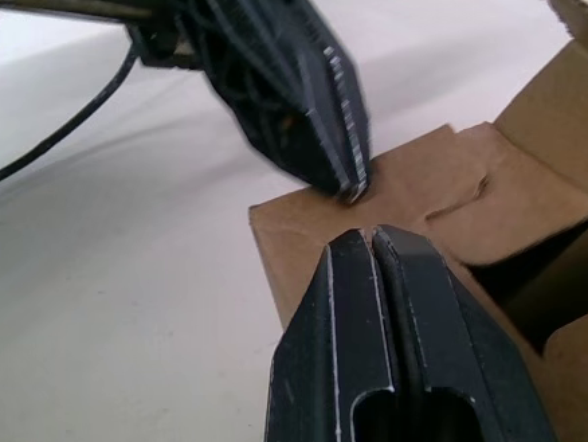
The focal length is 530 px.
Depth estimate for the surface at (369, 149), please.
Roughly 122 mm.

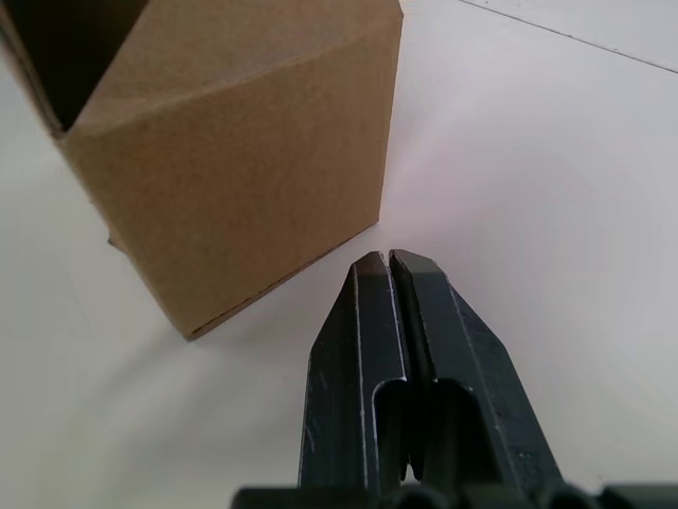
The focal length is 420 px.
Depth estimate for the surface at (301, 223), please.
Roughly 110 mm.

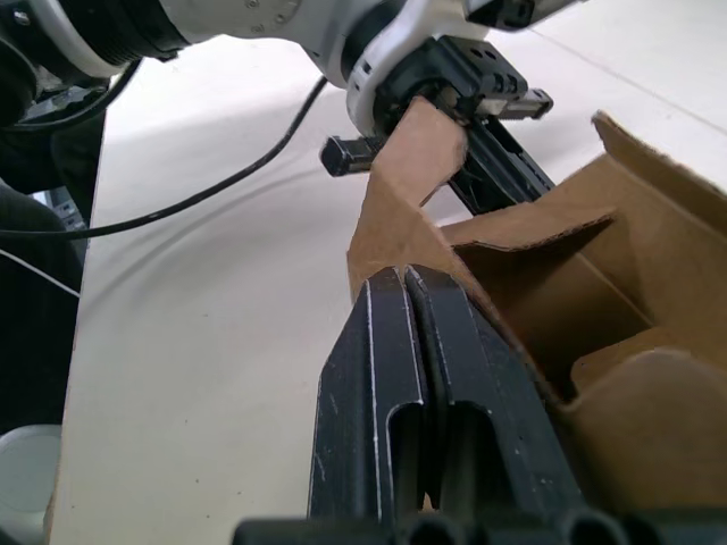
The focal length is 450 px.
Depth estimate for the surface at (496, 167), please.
Roughly 165 mm.

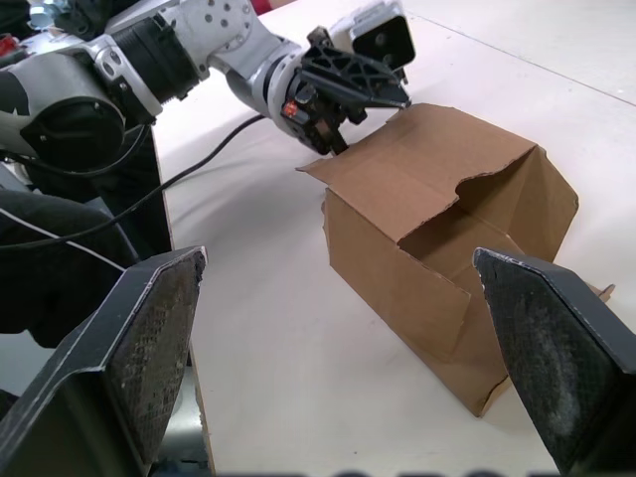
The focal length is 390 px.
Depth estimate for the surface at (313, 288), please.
Roughly 262 mm.

